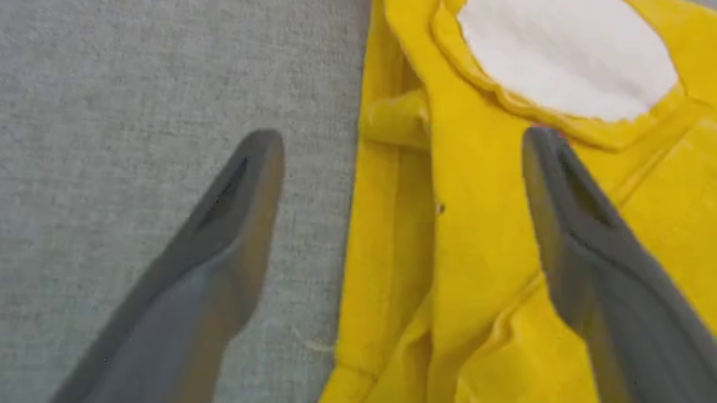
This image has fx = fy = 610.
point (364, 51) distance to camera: 0.196 m
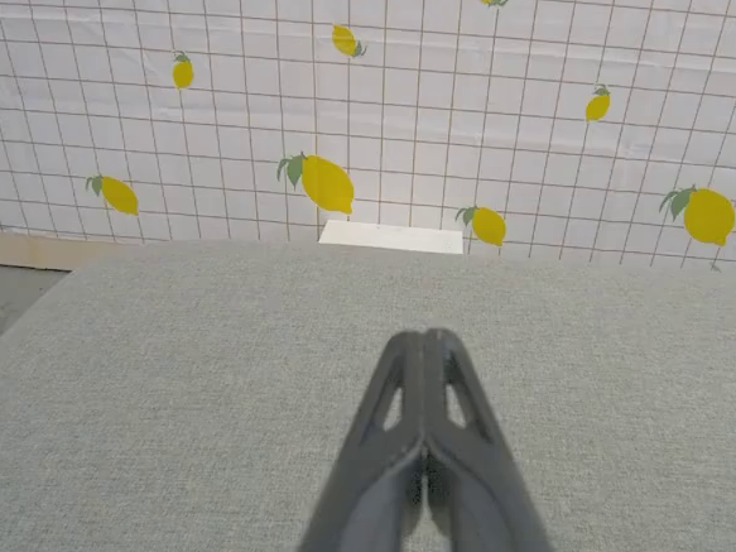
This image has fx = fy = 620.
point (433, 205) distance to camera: 0.981 m
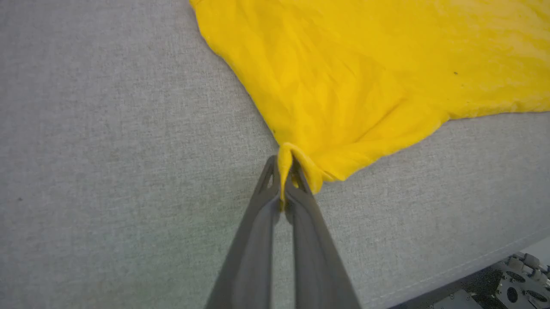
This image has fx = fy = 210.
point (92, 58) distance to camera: 0.143 m
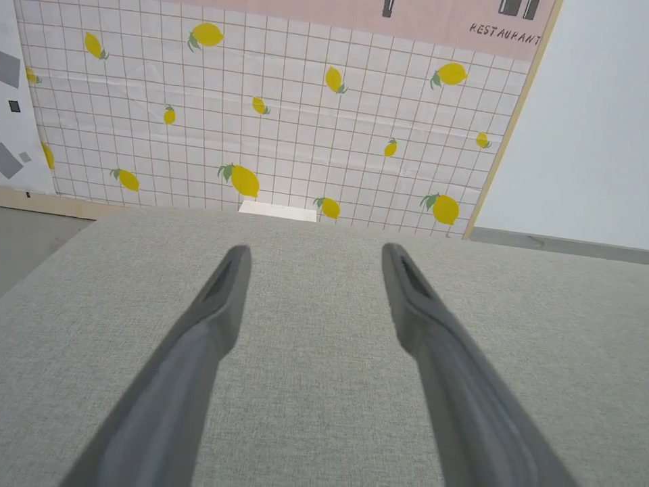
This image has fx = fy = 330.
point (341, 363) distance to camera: 0.258 m
